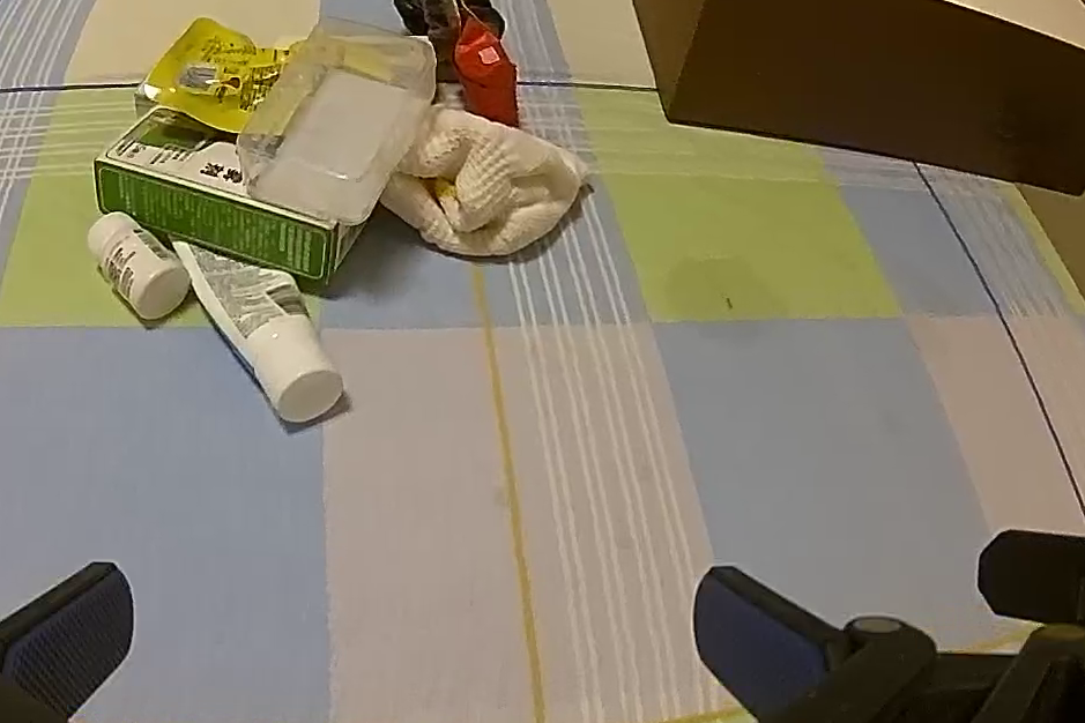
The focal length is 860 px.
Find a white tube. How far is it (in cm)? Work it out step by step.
Location: (265, 325)
Endpoints: (229, 345), (303, 295)
Apparent size = √((303 − 229)² + (345 − 295)²) = 89 px
Real size ≈ 3.6 cm
Depth = focal length × real size / apparent size = 860 × 3.6 / 89 = 34.8 cm
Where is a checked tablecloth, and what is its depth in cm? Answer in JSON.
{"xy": [552, 441], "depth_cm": 34.1}
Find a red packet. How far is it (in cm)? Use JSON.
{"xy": [480, 77], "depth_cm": 41.8}
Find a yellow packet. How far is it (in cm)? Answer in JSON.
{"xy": [205, 66], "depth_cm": 38.2}
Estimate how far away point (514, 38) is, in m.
0.50
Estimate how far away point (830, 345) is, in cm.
38.1
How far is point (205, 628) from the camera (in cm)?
28.6
